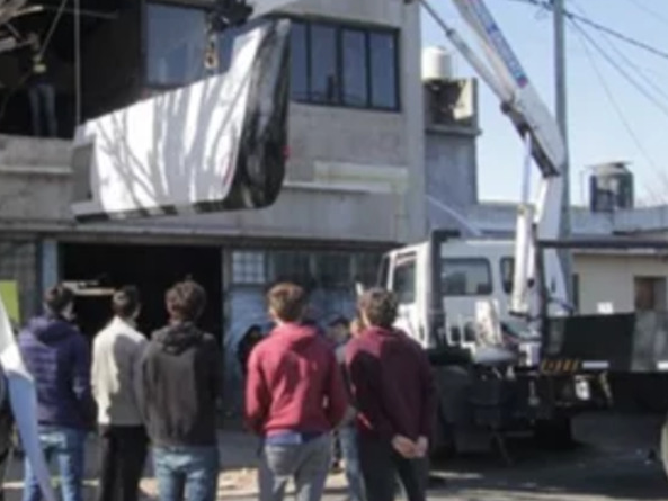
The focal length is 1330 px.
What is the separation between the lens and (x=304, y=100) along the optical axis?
19.0 metres

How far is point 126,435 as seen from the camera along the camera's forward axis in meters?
8.66

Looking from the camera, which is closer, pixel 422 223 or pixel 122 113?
pixel 122 113

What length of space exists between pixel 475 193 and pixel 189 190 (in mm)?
18202

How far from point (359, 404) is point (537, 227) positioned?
19.8 feet

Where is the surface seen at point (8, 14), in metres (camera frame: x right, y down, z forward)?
(-2.67, -1.95, 10.61)

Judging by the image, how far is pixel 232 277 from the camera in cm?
1847

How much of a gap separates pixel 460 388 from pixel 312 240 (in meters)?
6.43

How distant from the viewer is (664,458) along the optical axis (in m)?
11.0

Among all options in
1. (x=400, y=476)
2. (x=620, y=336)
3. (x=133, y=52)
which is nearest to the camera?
(x=400, y=476)

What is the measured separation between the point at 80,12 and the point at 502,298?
23.7 feet

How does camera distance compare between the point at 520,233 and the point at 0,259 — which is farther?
the point at 0,259

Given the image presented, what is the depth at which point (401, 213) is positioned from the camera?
787 inches

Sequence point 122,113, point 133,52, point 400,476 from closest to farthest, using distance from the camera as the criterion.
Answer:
1. point 400,476
2. point 122,113
3. point 133,52

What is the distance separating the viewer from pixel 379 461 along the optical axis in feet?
26.1

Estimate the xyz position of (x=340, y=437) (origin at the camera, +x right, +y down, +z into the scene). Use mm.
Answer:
(38, 1476, 10723)

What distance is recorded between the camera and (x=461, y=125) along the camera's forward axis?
2927 cm

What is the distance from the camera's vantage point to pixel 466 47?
47.2 feet

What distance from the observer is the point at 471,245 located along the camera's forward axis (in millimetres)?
15806

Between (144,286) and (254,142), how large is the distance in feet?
30.2

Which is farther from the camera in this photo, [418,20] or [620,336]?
[418,20]

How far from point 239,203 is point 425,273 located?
2.77 meters

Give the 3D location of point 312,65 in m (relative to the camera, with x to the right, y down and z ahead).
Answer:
(-0.31, -2.67, 19.23)
